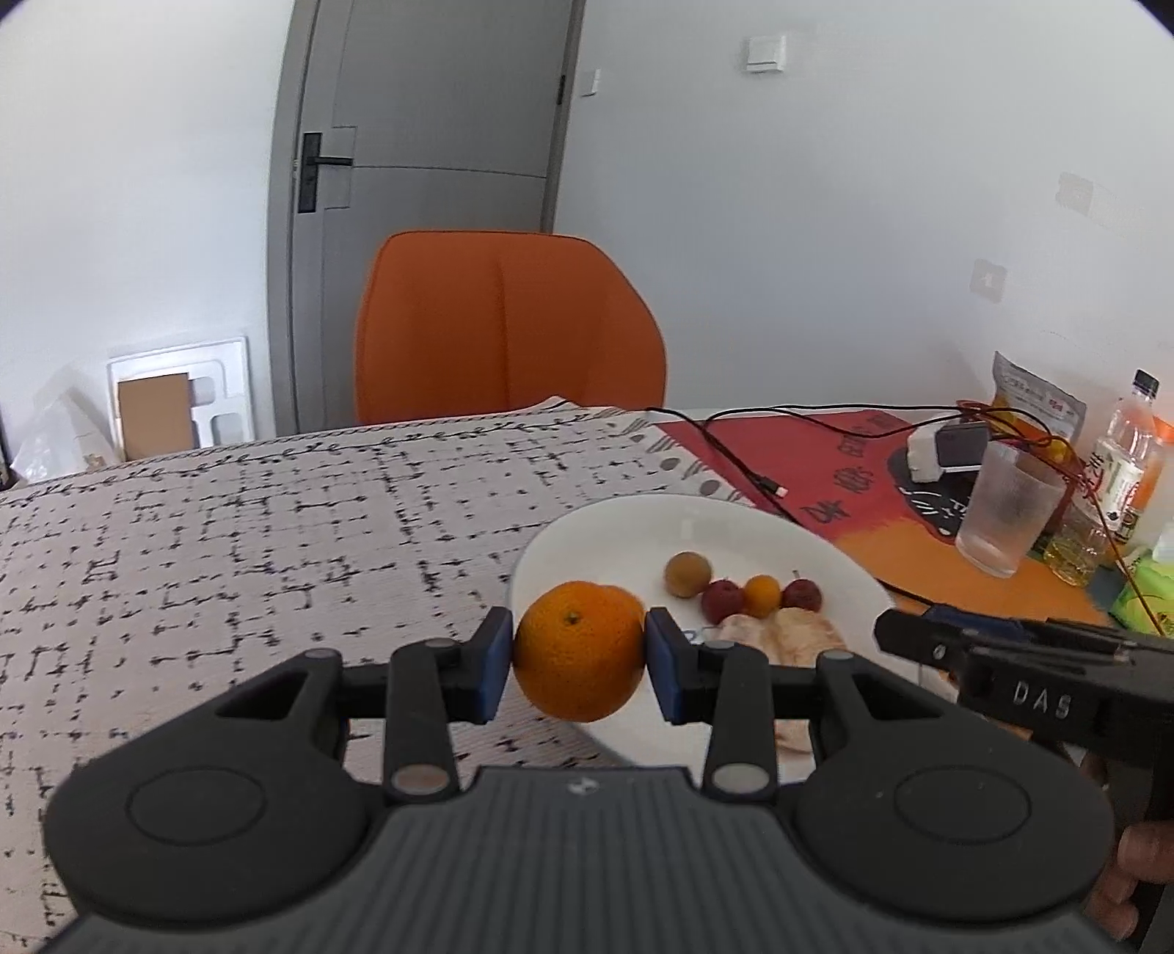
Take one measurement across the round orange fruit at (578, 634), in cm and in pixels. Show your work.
True size ≈ 3.7 cm
Endpoints: (578, 581), (578, 721)
Size in pixels = 721 − 581 = 140 px
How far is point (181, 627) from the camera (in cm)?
21.6
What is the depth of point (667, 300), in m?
1.22
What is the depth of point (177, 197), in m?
1.01
